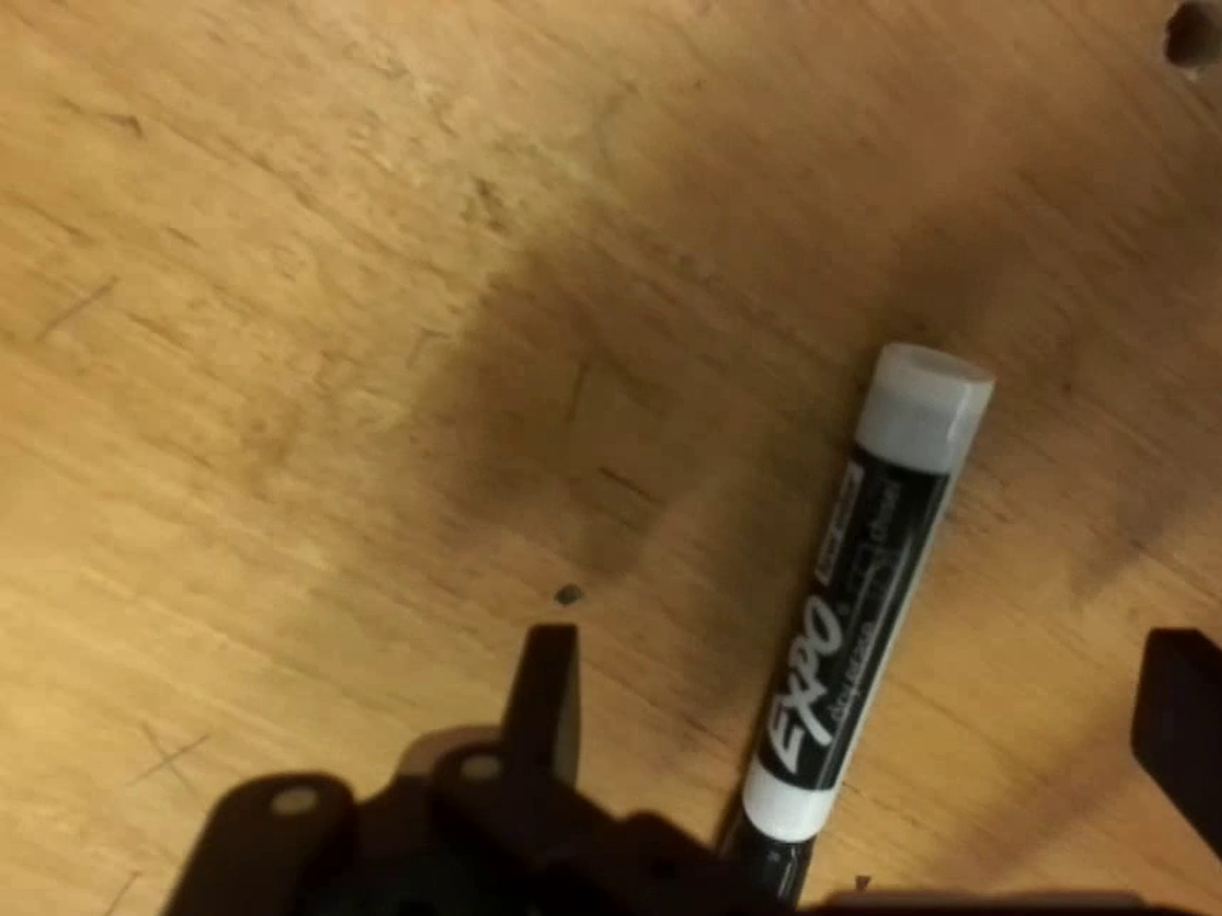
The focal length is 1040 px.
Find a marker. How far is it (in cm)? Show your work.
Position in the image: (929, 389)
Edge pixels: (801, 604), (895, 639)
Size in pixels = √((895 - 801)² + (639 - 604)²) = 100 px
Physical size ≈ 1.6 cm
Distance = focal length · physical size / size in pixels = 1040 · 1.6 / 100 = 16.6 cm
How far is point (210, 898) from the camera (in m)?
0.094
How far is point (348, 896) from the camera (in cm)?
10.8
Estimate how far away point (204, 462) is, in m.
0.173
